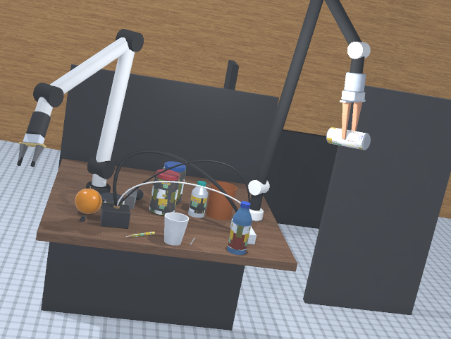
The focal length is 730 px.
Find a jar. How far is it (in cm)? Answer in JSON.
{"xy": [164, 193], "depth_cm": 239.5}
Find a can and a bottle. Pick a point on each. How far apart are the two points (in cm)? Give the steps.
Can: at (349, 140), depth: about 228.6 cm
Bottle: at (198, 200), depth: about 245.3 cm
Gap in the image plane: about 51.8 cm
Depth gap = 245.3 - 228.6 = 16.7 cm
Straight-line distance = sqrt(gap in the image plane^2 + depth gap^2) = sqrt(51.8^2 + 16.7^2) = 54.4 cm
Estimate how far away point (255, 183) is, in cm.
250.9
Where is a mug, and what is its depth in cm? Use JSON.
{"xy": [220, 203], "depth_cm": 247.1}
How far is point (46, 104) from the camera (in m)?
2.228
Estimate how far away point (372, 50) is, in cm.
504.0
